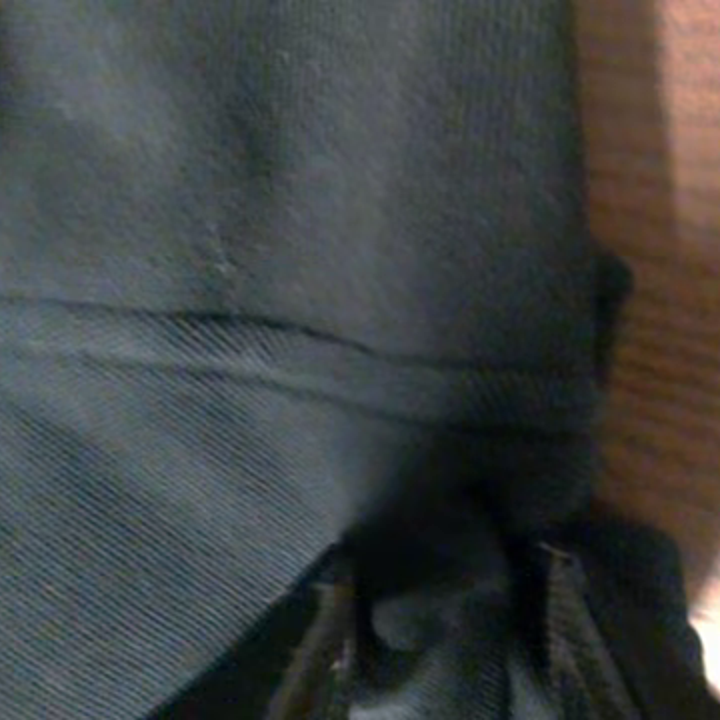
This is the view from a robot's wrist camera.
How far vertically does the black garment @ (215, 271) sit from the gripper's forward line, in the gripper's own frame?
up by 1.5 inches
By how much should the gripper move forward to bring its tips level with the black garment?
1.5 inches
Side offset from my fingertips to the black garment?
left by 1.7 inches
